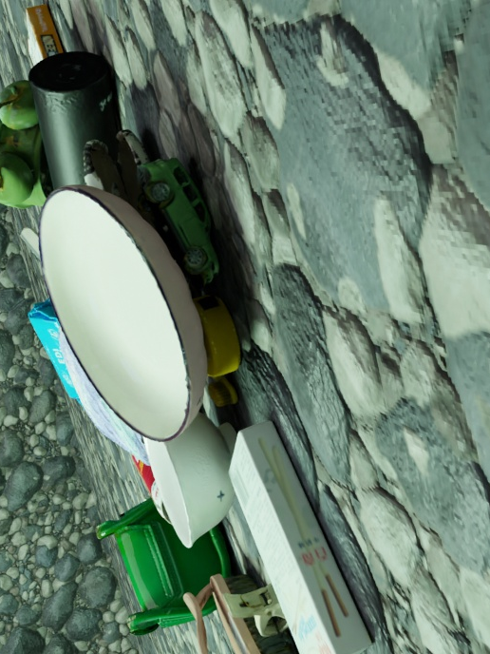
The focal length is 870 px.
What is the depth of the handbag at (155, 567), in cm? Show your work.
Edge pixels: (148, 499), (190, 621)
True span ≈ 13.1 cm
Span in the image = √((190 − 148)² + (621 − 499)²) = 129 px
Depth = focal length × true span ÷ span in the image = 870 × 13.1 ÷ 129 = 88.3 cm
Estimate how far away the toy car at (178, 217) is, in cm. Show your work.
Edge pixels: (147, 161), (212, 281)
True span ≈ 9.1 cm
Span in the image = √((212 − 147)² + (281 − 161)²) = 136 px
Depth = focal length × true span ÷ span in the image = 870 × 9.1 ÷ 136 = 58.2 cm
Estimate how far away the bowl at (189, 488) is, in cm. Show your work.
Edge pixels: (191, 421), (191, 547)
True span ≈ 10.1 cm
Span in the image = 547 − 421 = 126 px
Depth = focal length × true span ÷ span in the image = 870 × 10.1 ÷ 126 = 69.7 cm
